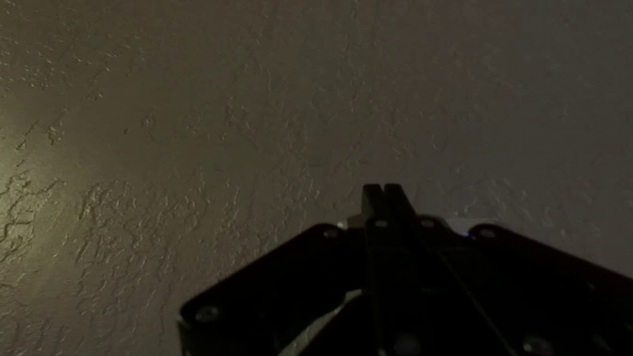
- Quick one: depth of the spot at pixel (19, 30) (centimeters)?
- 39.1 centimeters
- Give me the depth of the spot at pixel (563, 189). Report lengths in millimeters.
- 188 millimeters
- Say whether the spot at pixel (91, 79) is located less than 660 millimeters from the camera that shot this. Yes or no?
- yes
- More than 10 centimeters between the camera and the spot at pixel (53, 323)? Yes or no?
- yes
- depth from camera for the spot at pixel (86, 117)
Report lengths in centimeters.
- 29.2 centimeters
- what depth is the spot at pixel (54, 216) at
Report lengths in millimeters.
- 240 millimeters
